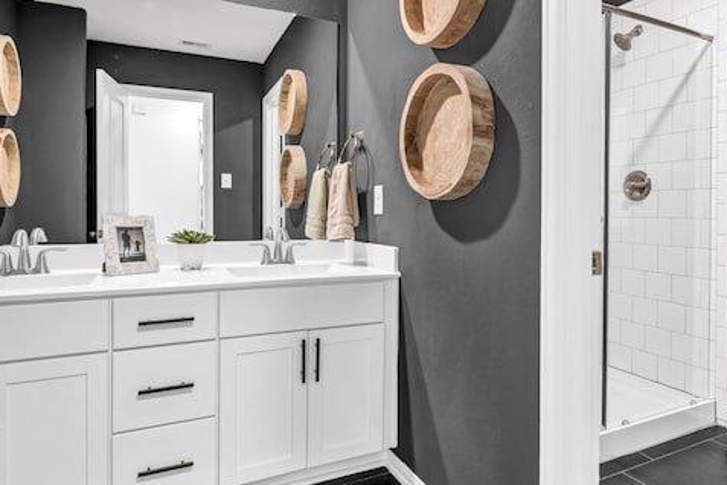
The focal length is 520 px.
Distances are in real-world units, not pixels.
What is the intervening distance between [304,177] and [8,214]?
3.86 feet

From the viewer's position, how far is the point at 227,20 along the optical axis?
7.61 feet

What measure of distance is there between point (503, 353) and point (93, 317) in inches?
49.8

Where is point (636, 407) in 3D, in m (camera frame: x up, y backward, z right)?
(-0.83, -2.58, 1.38)

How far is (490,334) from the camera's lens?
1596 millimetres

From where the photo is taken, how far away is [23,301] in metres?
1.58

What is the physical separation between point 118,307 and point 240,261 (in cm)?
78

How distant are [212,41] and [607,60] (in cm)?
191

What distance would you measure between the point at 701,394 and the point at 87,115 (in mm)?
3199

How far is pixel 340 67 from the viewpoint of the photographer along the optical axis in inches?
100

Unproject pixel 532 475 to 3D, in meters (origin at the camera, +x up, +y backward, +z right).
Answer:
(-0.62, -1.40, 0.46)

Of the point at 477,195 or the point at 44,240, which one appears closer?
the point at 477,195

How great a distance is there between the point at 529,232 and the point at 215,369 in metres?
1.16

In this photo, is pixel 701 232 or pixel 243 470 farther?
pixel 701 232

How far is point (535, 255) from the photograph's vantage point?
1.38 metres

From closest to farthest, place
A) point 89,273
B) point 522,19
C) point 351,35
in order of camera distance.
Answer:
point 522,19 → point 89,273 → point 351,35

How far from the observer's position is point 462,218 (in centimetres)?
172

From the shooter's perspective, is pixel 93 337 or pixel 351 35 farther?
pixel 351 35

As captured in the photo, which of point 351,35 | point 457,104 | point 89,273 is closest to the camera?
point 457,104

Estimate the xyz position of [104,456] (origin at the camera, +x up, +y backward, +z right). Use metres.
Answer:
(-0.67, -1.71, -0.81)

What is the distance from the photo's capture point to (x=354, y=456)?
207cm

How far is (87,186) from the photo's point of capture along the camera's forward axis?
214 cm

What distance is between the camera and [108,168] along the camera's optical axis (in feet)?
7.17
